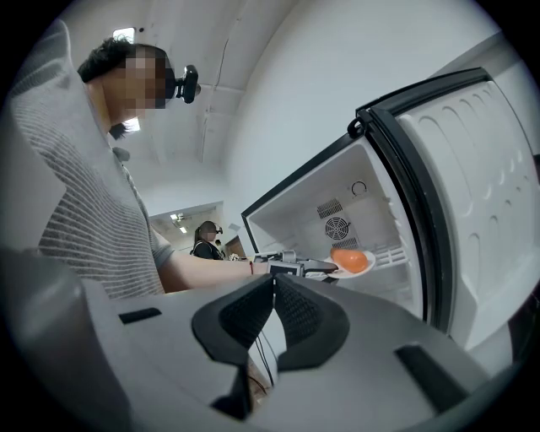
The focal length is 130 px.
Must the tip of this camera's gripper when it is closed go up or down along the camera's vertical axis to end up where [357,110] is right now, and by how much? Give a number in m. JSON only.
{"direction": "up", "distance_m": 0.199}

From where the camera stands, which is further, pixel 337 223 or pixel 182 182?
pixel 182 182

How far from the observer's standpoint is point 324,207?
0.45 metres

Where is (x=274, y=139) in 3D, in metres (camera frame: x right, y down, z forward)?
(0.028, -0.830, 1.314)

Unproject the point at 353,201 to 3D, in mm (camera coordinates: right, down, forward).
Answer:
(266, -40, 372)

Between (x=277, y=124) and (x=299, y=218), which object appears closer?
(x=299, y=218)

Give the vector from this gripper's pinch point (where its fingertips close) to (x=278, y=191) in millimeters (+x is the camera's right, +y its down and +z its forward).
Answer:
(21, -106, 205)

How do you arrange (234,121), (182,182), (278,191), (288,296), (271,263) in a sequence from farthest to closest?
1. (182,182)
2. (234,121)
3. (278,191)
4. (271,263)
5. (288,296)

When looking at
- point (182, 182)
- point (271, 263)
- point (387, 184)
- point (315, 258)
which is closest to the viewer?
point (387, 184)

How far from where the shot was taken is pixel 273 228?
0.47 m

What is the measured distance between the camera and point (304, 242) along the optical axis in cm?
52.3

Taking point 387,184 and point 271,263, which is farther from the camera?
point 271,263

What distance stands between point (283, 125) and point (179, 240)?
490.8cm

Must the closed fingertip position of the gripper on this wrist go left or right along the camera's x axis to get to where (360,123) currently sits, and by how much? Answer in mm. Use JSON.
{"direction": "right", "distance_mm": 140}

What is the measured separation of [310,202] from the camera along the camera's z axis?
47.3 cm

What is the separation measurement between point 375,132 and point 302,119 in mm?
1121

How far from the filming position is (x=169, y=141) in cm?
190.0

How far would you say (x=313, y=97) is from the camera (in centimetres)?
80.9

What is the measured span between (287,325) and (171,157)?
3.45 metres

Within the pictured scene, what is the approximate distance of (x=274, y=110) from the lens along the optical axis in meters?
1.18

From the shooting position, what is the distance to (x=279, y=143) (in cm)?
127.6

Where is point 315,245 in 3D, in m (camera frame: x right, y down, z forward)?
(0.173, 0.127, 0.490)

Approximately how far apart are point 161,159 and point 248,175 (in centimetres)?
217.3

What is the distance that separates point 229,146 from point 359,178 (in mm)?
2486

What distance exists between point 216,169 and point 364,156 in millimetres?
3211

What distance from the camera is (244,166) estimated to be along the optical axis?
1981 mm

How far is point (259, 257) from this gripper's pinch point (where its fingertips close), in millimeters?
193
